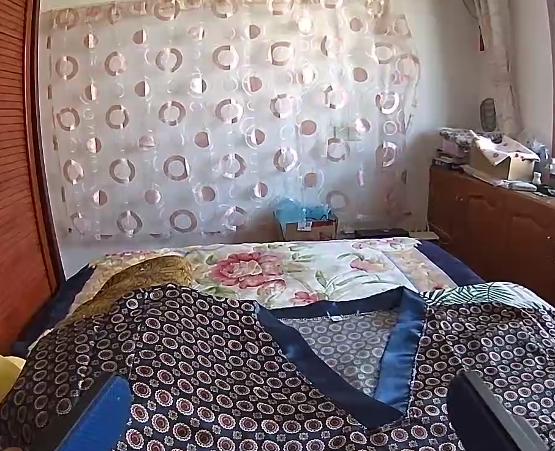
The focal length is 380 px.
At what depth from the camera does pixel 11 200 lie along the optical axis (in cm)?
98.3

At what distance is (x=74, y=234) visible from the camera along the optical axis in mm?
2172

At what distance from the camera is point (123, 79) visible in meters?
1.98

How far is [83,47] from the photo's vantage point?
6.179 feet

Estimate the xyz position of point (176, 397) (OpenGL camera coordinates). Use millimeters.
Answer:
(-90, -148, -298)

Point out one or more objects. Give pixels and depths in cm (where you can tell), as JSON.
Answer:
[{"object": "blue V-neck band", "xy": [397, 349]}, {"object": "floral cover", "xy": [296, 269], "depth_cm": 138.2}]

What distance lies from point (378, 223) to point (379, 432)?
7.131 ft

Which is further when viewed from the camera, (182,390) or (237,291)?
(237,291)

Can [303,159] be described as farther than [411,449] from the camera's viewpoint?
Yes

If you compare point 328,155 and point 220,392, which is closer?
point 220,392

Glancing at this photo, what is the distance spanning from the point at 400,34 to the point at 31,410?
250.8cm

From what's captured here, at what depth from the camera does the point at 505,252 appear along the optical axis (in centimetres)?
168.0

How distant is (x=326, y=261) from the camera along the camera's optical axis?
4.753 feet

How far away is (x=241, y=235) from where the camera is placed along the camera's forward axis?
2.31 meters

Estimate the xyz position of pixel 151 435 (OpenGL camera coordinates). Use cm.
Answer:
(-10.3, -16.5, -25.7)

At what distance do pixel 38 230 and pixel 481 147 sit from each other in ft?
6.91

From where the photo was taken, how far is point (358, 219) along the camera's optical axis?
2.37m

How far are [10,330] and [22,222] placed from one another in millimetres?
357
